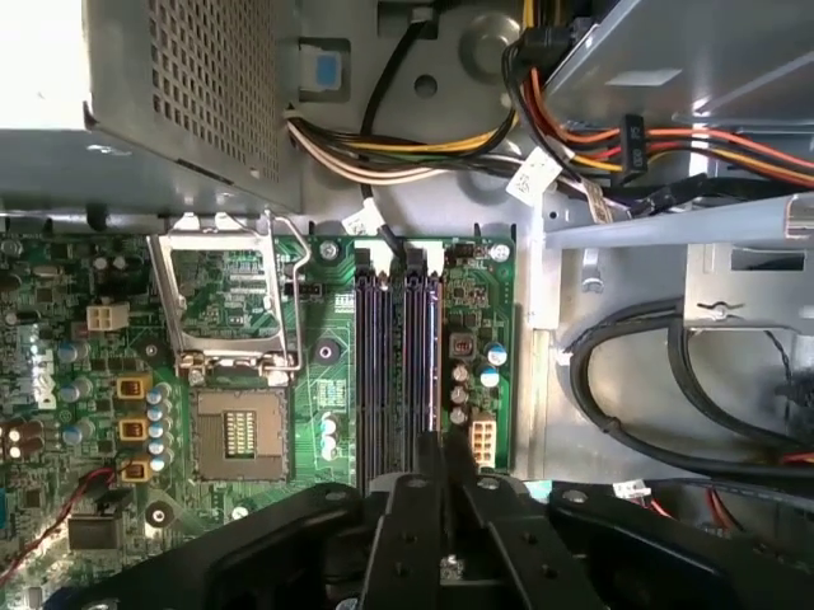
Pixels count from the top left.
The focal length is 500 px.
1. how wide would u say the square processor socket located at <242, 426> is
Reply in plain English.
Best guess: 0.039 m.
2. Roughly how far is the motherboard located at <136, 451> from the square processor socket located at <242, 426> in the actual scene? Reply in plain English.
~0.048 m
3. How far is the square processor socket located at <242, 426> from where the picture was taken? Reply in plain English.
About 0.219 m from the camera.
